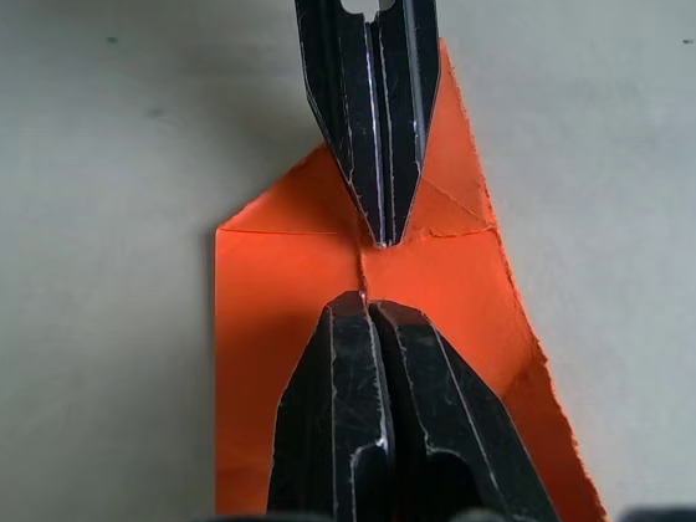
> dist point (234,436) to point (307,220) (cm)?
5.5
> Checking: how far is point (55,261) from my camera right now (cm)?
11.5
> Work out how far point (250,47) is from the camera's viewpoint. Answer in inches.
6.1
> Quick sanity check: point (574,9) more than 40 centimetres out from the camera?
no
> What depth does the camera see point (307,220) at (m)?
0.125
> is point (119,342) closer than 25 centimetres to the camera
yes
